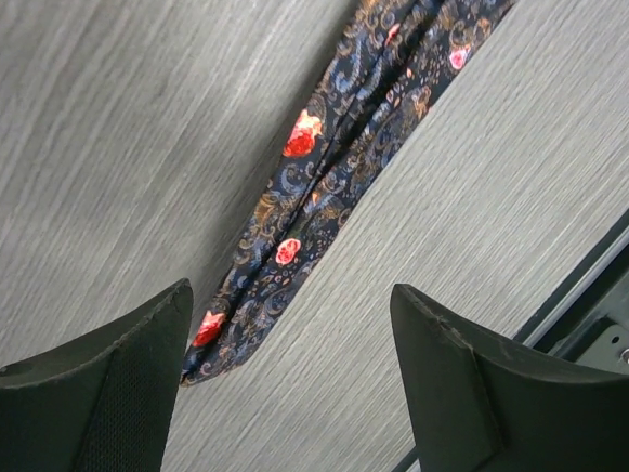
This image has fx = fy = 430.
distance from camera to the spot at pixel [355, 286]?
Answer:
The camera is 22.1 centimeters from the spot at pixel [355, 286].
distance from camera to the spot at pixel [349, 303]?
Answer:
The camera is 22.4 centimeters from the spot at pixel [349, 303].
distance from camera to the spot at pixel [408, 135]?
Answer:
The camera is 18.8 centimeters from the spot at pixel [408, 135].
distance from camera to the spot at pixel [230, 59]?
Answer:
The camera is 16.3 centimeters from the spot at pixel [230, 59].
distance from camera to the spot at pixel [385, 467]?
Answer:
The camera is 28.5 centimeters from the spot at pixel [385, 467].
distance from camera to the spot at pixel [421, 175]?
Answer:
The camera is 20.6 centimeters from the spot at pixel [421, 175].
